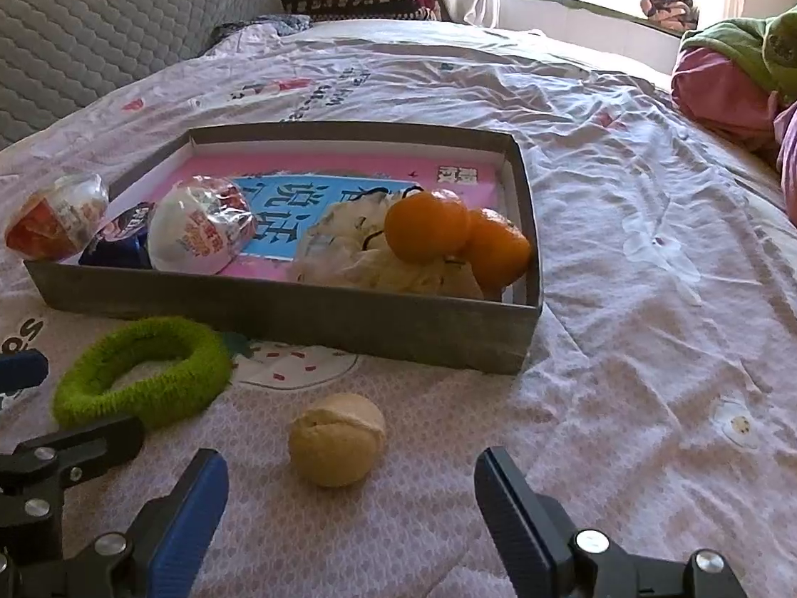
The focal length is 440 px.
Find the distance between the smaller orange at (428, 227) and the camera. 7.0in
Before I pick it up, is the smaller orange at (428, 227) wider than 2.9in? no
